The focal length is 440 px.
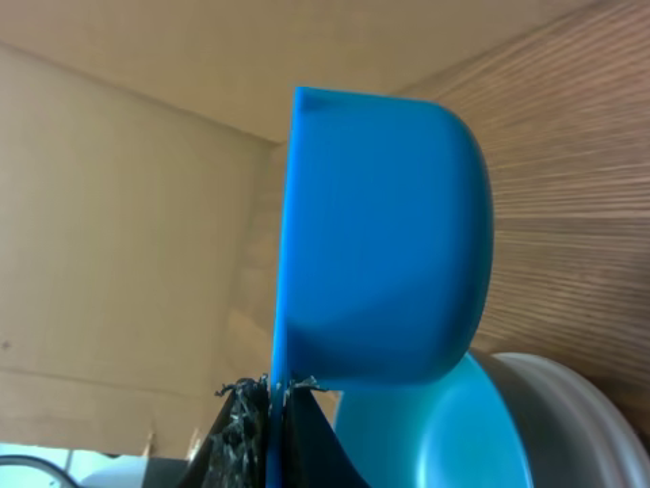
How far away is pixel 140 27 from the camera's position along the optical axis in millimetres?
549

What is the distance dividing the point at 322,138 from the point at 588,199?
26.4cm

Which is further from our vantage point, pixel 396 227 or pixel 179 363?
pixel 179 363

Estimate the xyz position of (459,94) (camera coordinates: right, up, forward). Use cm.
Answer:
(13.1, 14.7, 44.3)

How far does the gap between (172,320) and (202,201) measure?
287 mm

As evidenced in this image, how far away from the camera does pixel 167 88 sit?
0.765 meters

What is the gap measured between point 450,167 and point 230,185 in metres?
0.955

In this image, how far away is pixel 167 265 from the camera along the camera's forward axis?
0.981 m

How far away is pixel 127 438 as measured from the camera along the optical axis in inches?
39.05

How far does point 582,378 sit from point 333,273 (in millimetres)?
242

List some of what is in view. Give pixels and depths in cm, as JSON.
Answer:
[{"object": "small blue scoop", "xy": [387, 244], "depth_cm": 9.7}]

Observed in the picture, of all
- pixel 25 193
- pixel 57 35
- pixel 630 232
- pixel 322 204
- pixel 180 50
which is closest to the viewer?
pixel 322 204

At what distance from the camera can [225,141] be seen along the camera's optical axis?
1001 millimetres

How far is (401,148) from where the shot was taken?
104mm

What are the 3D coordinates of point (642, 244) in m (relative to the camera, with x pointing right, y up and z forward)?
(0.180, 0.000, 0.267)

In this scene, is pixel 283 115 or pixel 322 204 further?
pixel 283 115

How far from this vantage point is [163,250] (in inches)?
38.37

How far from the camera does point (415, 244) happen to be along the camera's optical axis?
0.098 meters
